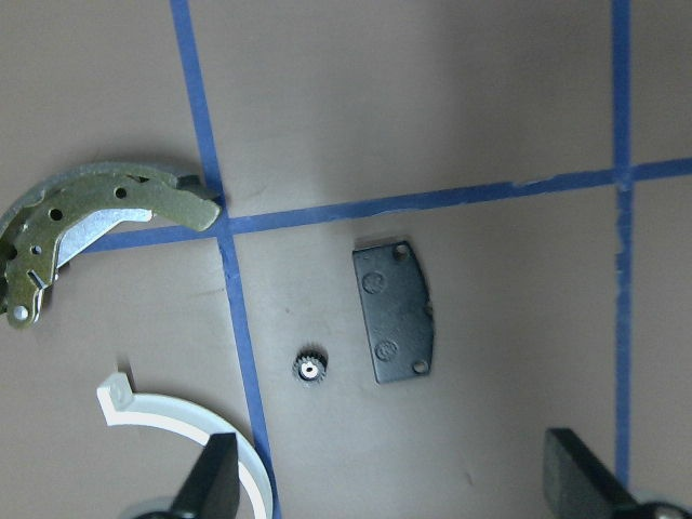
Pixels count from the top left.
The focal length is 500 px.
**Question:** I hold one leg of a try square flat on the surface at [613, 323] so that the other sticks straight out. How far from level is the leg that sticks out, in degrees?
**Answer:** roughly 90°

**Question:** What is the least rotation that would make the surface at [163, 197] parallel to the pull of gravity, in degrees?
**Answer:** roughly 78°

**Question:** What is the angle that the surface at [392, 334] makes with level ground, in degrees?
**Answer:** roughly 9°

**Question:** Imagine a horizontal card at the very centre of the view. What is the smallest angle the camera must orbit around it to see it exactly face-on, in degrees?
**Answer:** roughly 14°

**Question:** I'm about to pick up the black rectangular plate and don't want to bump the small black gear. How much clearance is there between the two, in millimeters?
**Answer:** roughly 34 mm

